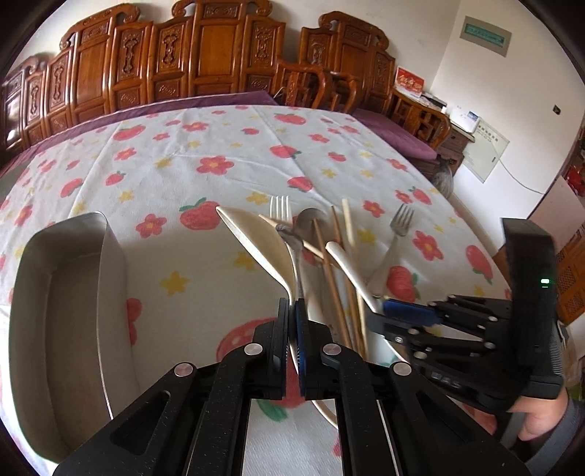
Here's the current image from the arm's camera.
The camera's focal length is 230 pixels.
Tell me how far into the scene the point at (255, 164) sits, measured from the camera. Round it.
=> 13 inches.
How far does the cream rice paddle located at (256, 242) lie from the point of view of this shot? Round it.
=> 5 inches.
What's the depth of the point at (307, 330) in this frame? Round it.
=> 4 inches.
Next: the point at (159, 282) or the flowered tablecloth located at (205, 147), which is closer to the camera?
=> The point at (159, 282).
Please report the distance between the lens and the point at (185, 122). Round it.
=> 15 inches.
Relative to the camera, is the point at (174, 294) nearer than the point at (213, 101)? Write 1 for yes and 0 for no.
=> 1
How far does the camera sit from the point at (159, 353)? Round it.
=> 6 inches.
